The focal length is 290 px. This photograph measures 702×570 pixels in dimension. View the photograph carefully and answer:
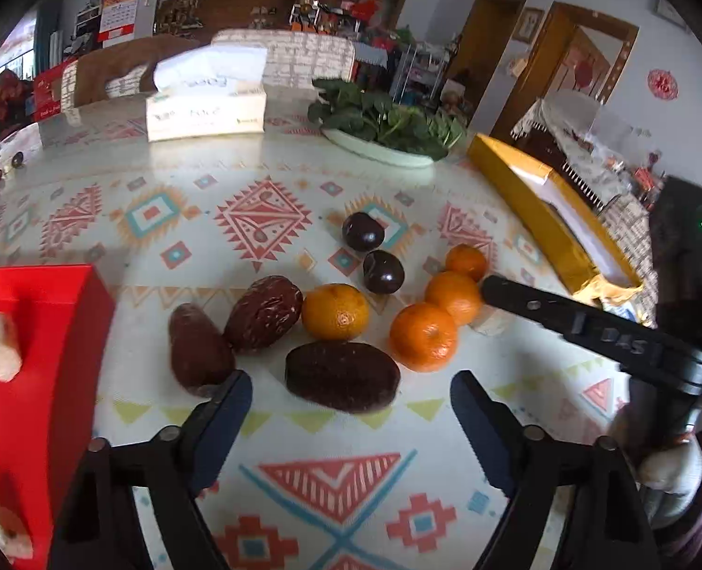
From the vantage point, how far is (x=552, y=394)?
6.44 inches

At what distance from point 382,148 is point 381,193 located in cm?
6.6

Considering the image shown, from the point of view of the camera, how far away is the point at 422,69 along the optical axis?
2879 mm

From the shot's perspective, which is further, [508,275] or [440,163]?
[440,163]

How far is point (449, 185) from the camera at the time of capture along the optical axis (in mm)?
320

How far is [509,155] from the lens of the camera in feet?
1.42

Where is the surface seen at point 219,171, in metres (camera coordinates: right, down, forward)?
(-0.120, -0.105, 0.229)

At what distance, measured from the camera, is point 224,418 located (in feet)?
0.27

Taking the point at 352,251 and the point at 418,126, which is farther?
the point at 418,126

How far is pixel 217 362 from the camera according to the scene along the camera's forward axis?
0.10 meters

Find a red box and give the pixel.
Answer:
[35, 382]

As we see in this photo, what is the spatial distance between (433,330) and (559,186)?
0.54 metres

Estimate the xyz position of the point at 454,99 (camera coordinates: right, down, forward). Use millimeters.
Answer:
(1244, -2253, 2784)

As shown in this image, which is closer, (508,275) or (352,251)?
(352,251)

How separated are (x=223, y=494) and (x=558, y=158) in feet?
5.81

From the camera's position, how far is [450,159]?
38.5 cm

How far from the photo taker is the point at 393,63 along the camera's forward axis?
2992 millimetres

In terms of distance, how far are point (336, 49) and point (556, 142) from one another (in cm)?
129.7
